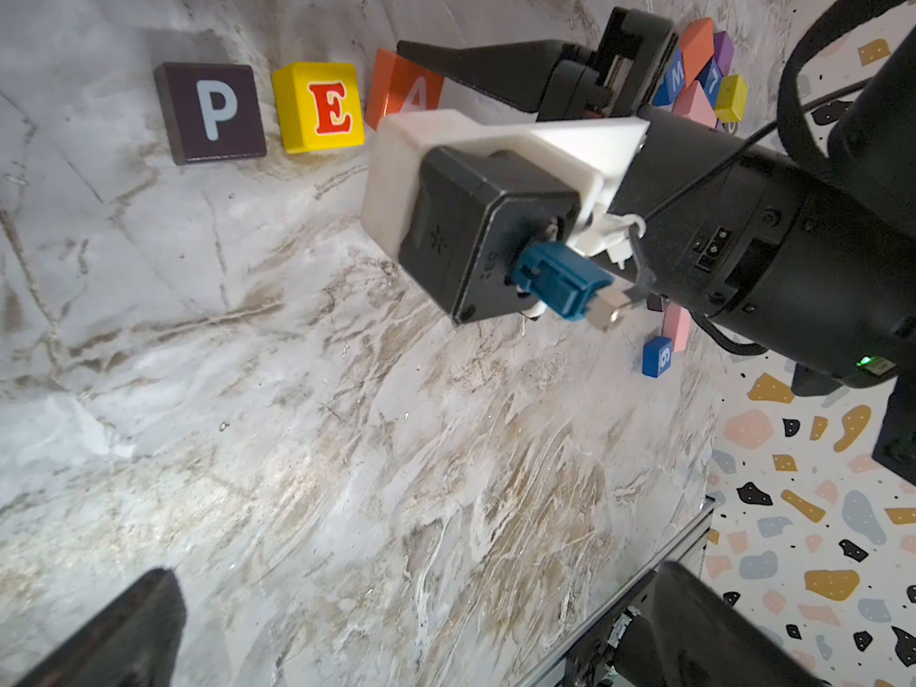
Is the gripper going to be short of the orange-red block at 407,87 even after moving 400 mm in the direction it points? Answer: no
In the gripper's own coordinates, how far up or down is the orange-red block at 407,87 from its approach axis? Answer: up: 81 mm
